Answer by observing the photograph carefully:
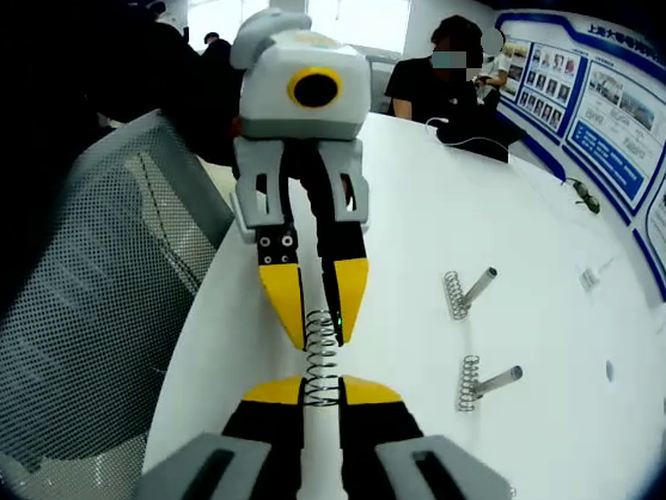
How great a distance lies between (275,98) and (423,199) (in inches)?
11.66

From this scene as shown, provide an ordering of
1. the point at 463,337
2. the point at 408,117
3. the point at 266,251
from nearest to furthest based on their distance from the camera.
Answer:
the point at 266,251
the point at 463,337
the point at 408,117

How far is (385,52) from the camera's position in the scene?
325.5cm

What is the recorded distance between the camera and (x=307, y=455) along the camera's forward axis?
0.445 ft

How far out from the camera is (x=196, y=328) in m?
0.191

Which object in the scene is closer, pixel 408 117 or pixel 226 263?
pixel 226 263

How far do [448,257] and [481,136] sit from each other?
1.504 feet

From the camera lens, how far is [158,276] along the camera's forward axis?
7.87 inches

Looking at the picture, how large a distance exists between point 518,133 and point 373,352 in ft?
2.174

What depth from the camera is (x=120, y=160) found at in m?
0.157

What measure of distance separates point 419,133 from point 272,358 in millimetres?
603

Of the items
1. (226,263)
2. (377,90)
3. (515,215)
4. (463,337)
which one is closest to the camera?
(463,337)

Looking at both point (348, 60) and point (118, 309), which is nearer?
point (348, 60)

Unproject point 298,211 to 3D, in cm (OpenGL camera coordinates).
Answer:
(-4.3, 4.8, -30.7)

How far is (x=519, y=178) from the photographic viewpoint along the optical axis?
0.505 m

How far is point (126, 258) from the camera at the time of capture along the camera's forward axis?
16.7 centimetres

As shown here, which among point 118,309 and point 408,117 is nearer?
point 118,309

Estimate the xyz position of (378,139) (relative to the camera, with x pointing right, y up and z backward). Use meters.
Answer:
(0.098, 0.235, -0.494)

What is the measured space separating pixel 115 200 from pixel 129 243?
42mm

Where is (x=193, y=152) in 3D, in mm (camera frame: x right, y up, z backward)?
(-152, 109, -232)

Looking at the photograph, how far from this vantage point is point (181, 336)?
18.4cm

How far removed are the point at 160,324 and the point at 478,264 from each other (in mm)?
364

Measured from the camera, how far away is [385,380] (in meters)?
0.181
